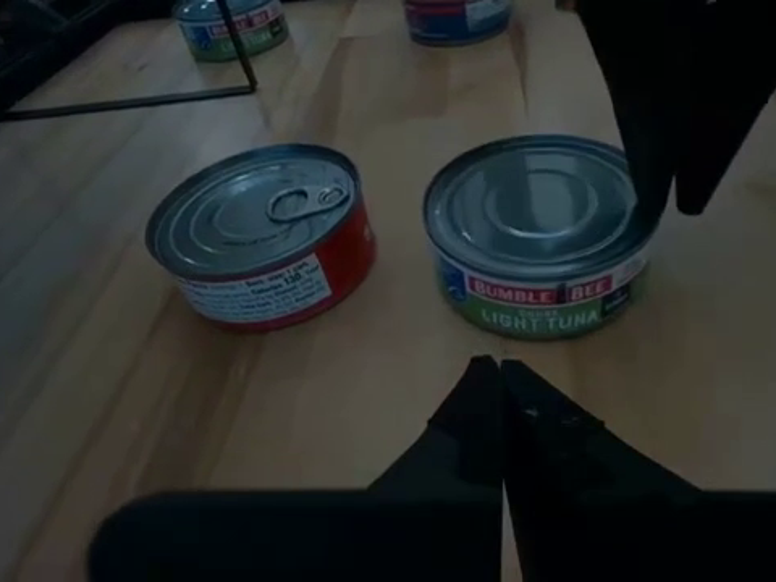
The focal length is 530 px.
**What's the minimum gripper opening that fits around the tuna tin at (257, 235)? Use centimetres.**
That'd be about 7.4cm.

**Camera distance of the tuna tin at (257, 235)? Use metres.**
It's roughly 0.198m from the lens.

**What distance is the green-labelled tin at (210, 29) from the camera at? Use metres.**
0.400m, roughly.

